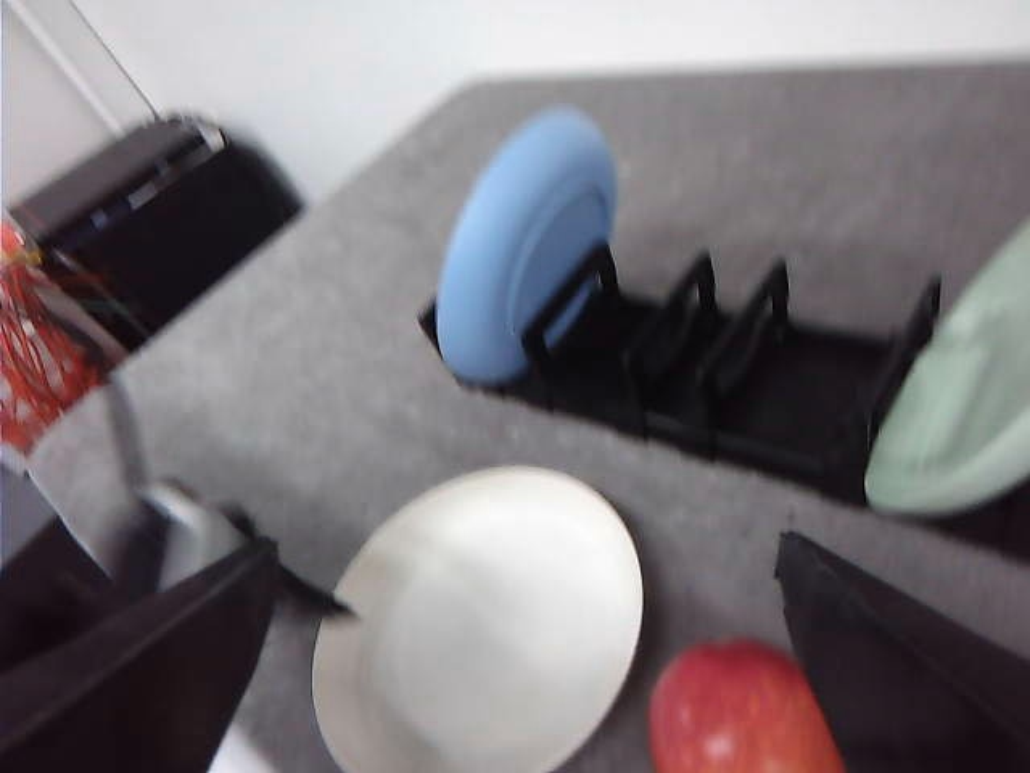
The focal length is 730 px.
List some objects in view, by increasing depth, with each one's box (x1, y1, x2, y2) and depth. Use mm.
red apple: [650, 639, 845, 773]; 284 mm
green plate: [866, 221, 1030, 517]; 382 mm
white plate: [312, 467, 642, 773]; 436 mm
blue plate: [436, 108, 616, 385]; 440 mm
black dish rack: [488, 245, 940, 504]; 474 mm

